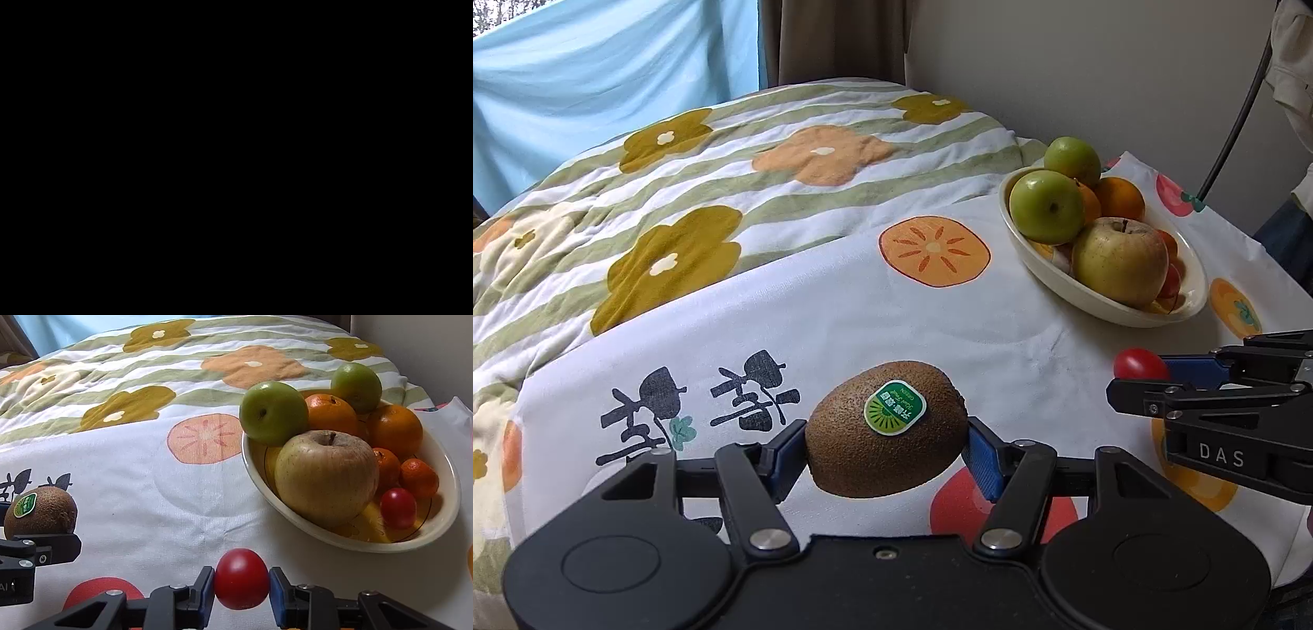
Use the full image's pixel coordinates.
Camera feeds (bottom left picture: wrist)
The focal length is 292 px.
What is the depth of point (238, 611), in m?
0.181
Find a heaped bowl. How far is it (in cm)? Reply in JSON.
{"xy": [448, 483], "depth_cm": 21.0}
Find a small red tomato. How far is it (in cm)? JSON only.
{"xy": [242, 584], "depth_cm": 12.8}
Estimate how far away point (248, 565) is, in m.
0.132
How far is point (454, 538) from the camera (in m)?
0.207
